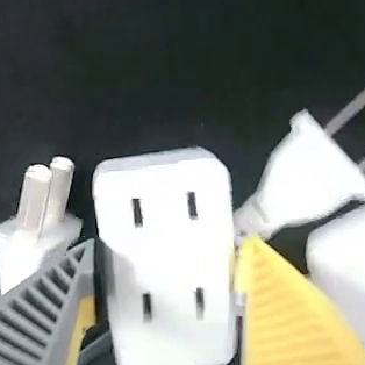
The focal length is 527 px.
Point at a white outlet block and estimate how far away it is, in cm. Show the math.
Location: (164, 211)
Edge pixels: (106, 278), (232, 262)
Apparent size = √((232 - 106)² + (278 - 262)²) = 127 px
Physical size ≈ 2.7 cm
Distance = focal length × physical size / apparent size = 527 × 2.7 / 127 = 11.2 cm
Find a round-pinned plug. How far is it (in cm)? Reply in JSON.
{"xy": [34, 216], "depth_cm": 12.2}
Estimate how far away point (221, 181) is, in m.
0.110
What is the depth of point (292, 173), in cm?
13.1
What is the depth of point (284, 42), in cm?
13.4
